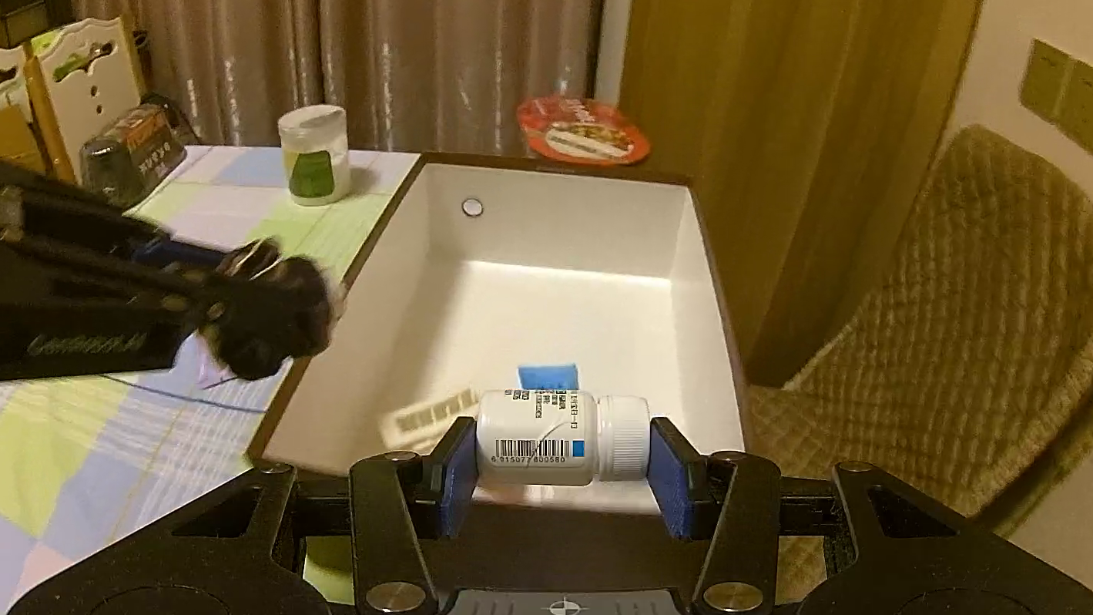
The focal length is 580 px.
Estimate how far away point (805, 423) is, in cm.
85.3
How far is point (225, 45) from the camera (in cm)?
142.9
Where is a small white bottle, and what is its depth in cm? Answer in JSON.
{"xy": [533, 435], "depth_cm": 12.9}
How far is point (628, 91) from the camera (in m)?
0.73
